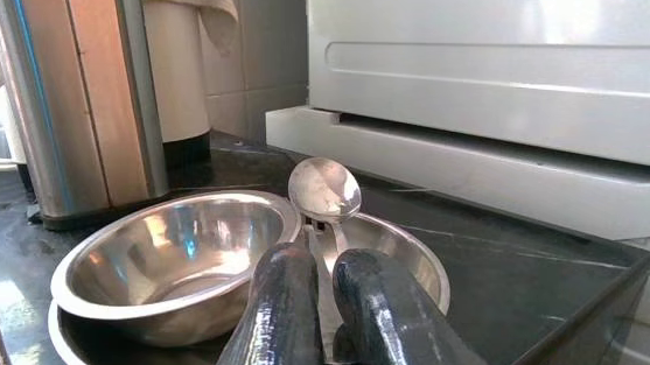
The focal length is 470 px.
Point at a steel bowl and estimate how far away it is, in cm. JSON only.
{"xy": [163, 274], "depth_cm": 25.0}
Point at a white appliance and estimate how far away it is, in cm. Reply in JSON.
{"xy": [480, 81], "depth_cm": 38.9}
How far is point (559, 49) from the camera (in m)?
0.335
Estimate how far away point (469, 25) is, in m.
0.383
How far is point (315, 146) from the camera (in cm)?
57.8
